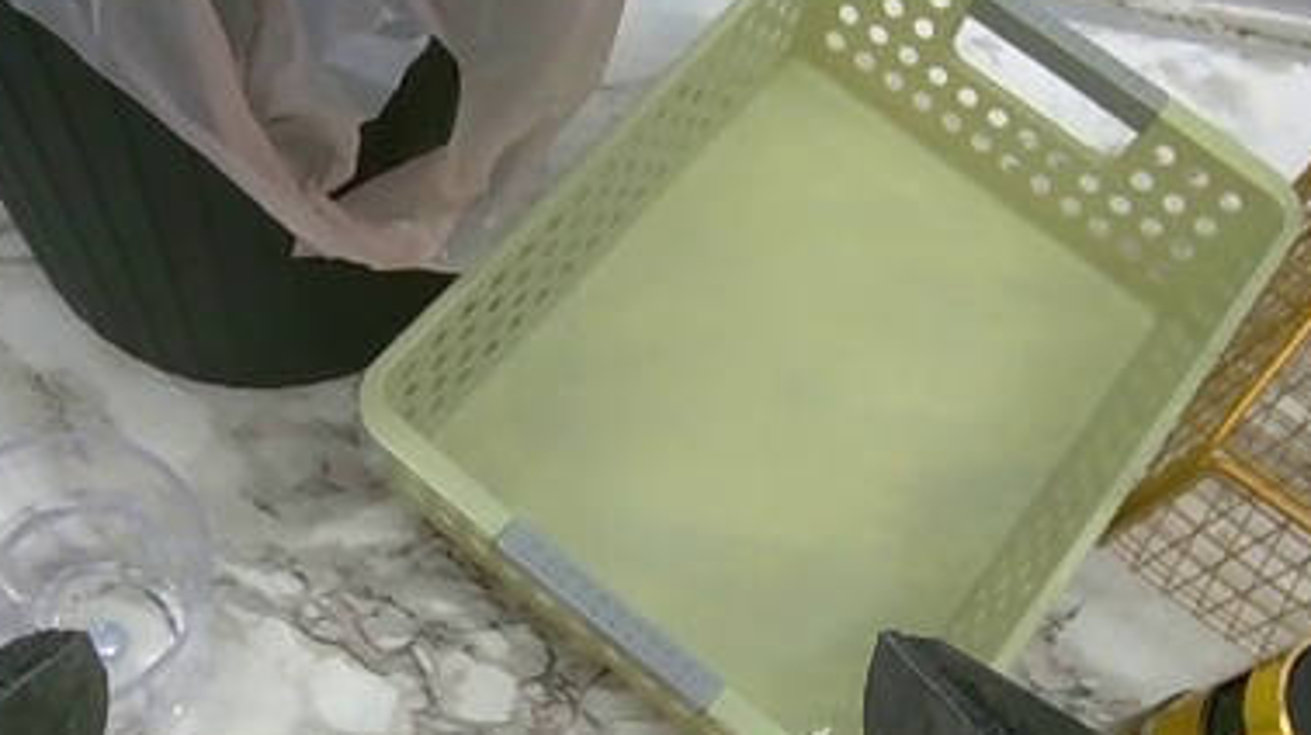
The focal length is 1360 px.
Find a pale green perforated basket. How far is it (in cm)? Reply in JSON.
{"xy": [827, 365], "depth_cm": 53.4}
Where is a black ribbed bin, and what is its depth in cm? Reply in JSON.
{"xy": [164, 254], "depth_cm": 40.6}
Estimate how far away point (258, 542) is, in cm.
48.4
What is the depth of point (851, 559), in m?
0.506
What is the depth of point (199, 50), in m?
0.273
